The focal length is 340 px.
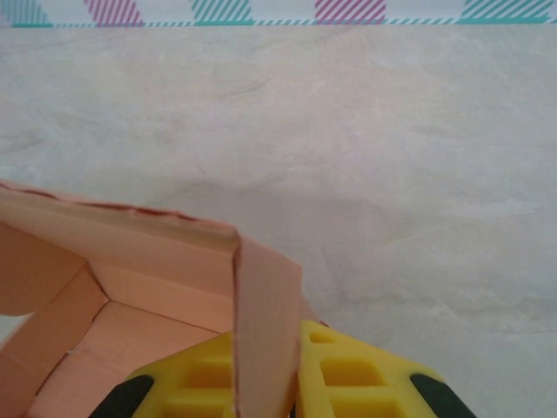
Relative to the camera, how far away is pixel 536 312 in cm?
18.9

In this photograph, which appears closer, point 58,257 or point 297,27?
point 58,257

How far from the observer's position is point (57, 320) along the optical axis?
7.41 inches

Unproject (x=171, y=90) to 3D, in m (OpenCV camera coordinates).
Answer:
(-0.113, -0.131, 0.373)

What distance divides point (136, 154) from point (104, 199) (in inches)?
2.14

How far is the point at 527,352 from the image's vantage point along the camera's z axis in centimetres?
17.8

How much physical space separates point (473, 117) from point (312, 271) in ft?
0.653

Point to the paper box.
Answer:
(157, 252)

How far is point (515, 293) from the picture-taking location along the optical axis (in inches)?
7.72

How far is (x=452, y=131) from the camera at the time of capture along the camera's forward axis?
0.923ft

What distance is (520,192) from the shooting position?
237 mm

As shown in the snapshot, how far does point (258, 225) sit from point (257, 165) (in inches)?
2.44

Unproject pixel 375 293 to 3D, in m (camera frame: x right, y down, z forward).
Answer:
(0.061, 0.051, 0.207)

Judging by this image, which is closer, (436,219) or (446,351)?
(446,351)

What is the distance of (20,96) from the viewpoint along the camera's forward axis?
409 mm

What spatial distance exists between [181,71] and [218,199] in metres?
0.206

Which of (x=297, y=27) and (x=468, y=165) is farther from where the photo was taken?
(x=297, y=27)

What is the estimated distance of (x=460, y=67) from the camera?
33.2 centimetres
